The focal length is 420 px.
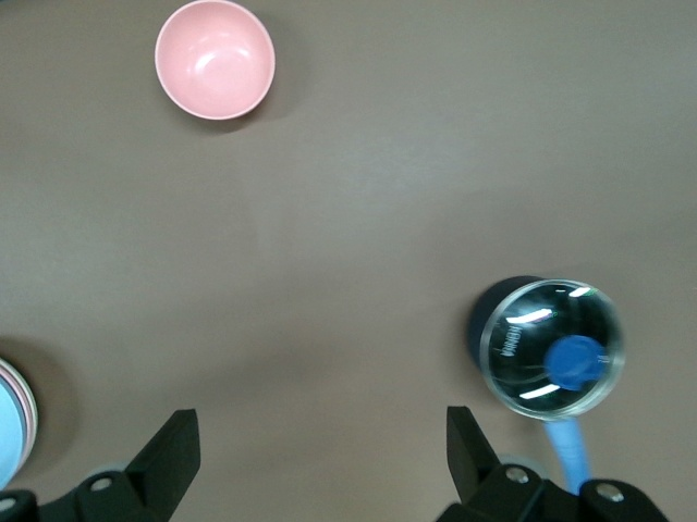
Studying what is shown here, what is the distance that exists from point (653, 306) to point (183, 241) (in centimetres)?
64.6

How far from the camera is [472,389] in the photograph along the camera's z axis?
58.3 cm

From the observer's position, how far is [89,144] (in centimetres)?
52.8

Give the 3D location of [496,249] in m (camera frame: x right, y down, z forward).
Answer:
(0.194, -0.018, 0.564)

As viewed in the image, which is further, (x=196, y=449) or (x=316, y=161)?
(x=316, y=161)

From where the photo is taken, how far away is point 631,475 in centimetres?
60.7

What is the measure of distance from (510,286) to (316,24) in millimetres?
410

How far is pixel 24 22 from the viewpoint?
51.0cm

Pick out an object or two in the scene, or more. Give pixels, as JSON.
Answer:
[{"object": "glass lid", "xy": [550, 349]}]

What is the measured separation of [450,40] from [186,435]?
55.1cm

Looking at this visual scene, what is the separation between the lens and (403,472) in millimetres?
592

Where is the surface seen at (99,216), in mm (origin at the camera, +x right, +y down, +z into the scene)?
(-324, -59, 538)

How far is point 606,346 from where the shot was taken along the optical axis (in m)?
0.500

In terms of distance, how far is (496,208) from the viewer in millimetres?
558

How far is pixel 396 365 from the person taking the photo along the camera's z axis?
575 mm

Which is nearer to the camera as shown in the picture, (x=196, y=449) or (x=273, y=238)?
(x=196, y=449)

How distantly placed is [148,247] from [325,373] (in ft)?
0.937
